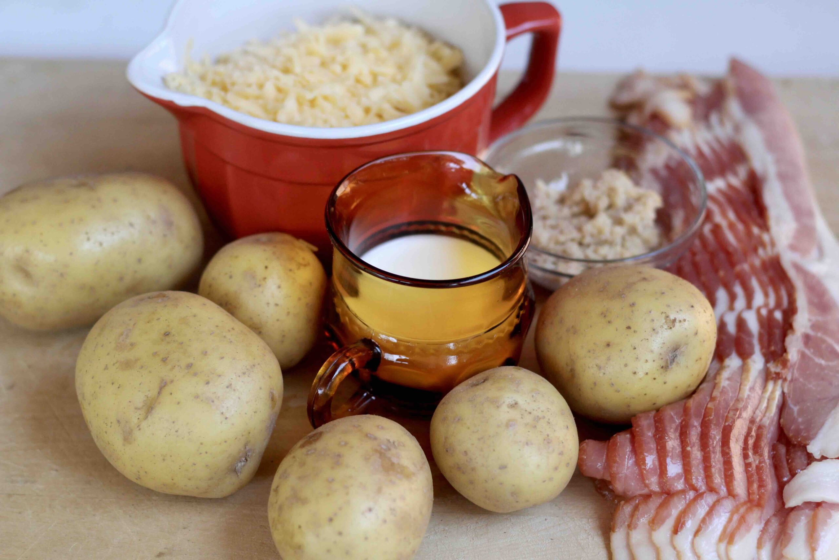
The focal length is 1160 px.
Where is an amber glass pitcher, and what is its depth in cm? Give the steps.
Pixel: (414, 311)
Edge pixels: (361, 411), (469, 157)
Span in the image = sqrt((469 - 361)^2 + (411 - 157)^2) = 276 px
Real span: about 9.6 cm
Distance = focal length * real span / span in the image = 1160 * 9.6 / 276 = 40.3 cm
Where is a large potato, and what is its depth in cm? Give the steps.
Pixel: (178, 394)
Edge pixels: (102, 317), (255, 471)
Span in the image = sqrt((255 - 102)^2 + (471 - 317)^2) = 217 px
Real span: about 7.0 cm
Distance = focal length * real span / span in the image = 1160 * 7.0 / 217 = 37.4 cm
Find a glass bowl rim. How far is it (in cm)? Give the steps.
Pixel: (613, 125)
Edge pixels: (501, 137), (700, 224)
Span in the image = sqrt((700 - 501)^2 + (224 - 137)^2) = 217 px
Real span: about 9.3 cm
Distance = focal length * real span / span in the image = 1160 * 9.3 / 217 = 49.7 cm
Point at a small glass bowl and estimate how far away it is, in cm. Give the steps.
Pixel: (592, 158)
Edge pixels: (488, 149), (703, 211)
Span in the image = sqrt((703 - 488)^2 + (211 - 149)^2) = 224 px
Real span: about 10.0 cm
Distance = focal length * real span / span in the image = 1160 * 10.0 / 224 = 51.8 cm
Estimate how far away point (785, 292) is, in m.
0.45
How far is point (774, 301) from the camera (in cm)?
44.9
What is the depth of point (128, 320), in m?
0.38
